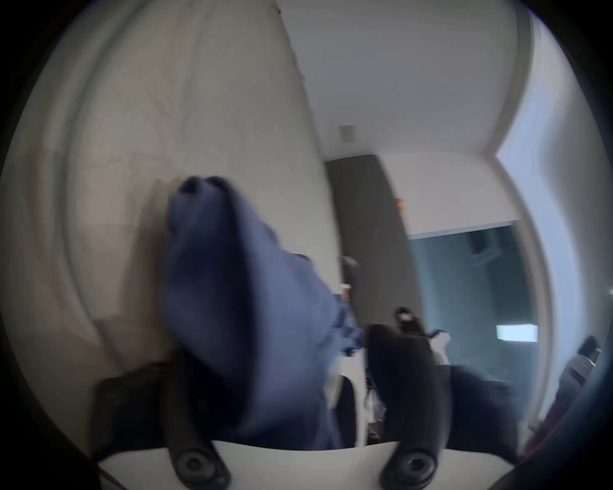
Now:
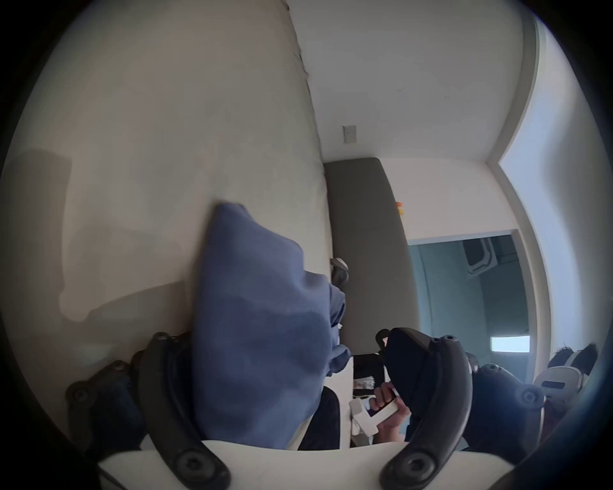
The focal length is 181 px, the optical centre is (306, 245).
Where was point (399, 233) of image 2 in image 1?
[402, 229]
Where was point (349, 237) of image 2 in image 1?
[354, 236]
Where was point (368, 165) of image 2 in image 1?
[367, 163]
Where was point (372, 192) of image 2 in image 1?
[374, 189]
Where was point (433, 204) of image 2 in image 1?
[433, 197]
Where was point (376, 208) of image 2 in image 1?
[379, 205]
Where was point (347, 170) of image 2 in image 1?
[348, 169]
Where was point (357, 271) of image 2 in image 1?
[366, 266]
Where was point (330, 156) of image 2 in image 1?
[330, 155]
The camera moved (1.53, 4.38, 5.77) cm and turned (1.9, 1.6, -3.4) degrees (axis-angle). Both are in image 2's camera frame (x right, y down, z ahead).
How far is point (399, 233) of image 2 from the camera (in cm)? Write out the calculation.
Same point in image 1: (402, 229)
Lens distortion: too large to triangulate
Depth ≈ 107.3 cm
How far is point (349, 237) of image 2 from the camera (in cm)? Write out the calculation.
Same point in image 1: (354, 236)
Lens distortion: small
With the camera's turn undone = (354, 236) rotated by (-1.9, -1.6, 3.4) degrees = (349, 245)
Shift in y = 245 − 237 = 8 px, too small to triangulate
Depth ≈ 113.6 cm
